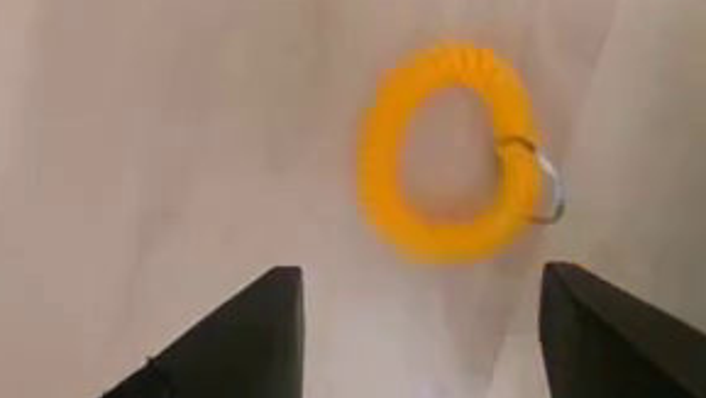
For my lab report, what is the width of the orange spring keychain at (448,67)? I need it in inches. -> 1.9 inches.
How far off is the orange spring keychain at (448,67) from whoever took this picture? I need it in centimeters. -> 20.4 centimeters.
